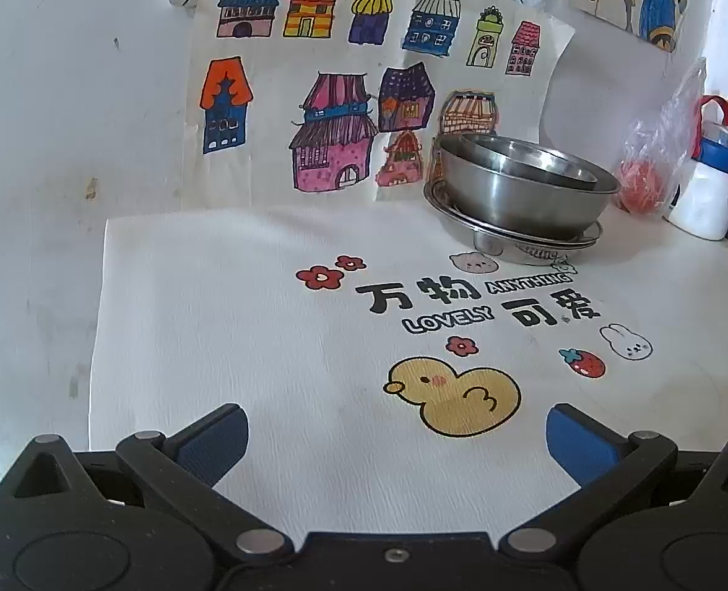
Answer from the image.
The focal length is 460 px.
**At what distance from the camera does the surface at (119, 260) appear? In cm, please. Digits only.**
30.7

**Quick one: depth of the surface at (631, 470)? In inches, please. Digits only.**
2.9

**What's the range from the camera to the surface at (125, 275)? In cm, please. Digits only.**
29.3

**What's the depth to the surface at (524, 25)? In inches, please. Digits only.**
16.1

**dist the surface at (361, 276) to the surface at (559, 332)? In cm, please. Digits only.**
14.4

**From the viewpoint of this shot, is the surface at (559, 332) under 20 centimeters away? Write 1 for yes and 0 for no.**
0

